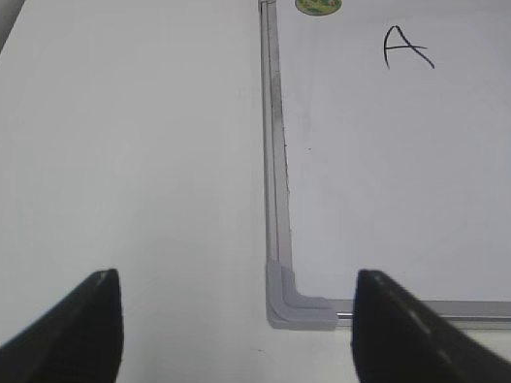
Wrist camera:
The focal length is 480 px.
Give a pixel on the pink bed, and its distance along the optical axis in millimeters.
No pink bed in view, so I can't say.
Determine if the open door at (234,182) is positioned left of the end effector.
This image doesn't seem to have an open door in it.
